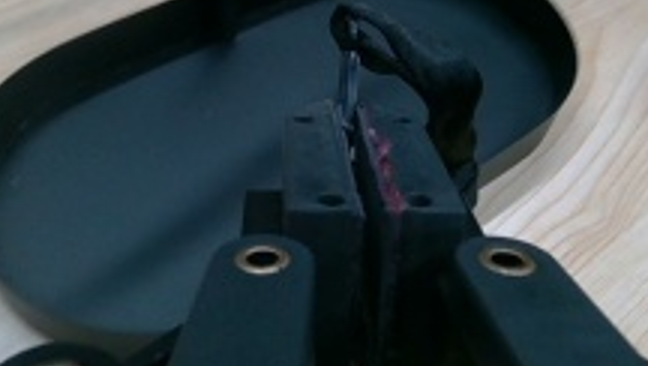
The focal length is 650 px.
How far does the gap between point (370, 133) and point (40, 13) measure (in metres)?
0.295

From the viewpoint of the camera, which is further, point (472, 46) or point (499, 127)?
point (472, 46)

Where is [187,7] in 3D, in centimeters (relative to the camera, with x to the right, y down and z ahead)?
(-6.7, -8.6, 31.0)

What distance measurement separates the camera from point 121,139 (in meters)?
0.289

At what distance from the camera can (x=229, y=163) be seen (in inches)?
11.37

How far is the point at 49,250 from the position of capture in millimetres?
254

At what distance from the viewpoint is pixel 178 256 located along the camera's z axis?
26.0 centimetres

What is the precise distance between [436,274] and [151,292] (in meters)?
0.188

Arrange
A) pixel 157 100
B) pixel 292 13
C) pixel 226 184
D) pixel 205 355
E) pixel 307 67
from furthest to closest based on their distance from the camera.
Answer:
pixel 292 13, pixel 307 67, pixel 157 100, pixel 226 184, pixel 205 355

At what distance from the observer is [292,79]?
1.062 feet

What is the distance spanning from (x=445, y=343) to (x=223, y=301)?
31mm

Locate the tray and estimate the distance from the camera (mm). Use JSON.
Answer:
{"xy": [142, 196], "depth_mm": 273}

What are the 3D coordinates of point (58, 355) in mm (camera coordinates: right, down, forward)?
(-25, 16, 61)

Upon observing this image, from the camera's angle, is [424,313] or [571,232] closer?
[424,313]

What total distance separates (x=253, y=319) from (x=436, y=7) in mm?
335

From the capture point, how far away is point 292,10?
0.354 m

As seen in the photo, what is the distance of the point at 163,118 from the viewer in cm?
29.9

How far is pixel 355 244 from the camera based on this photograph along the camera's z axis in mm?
81
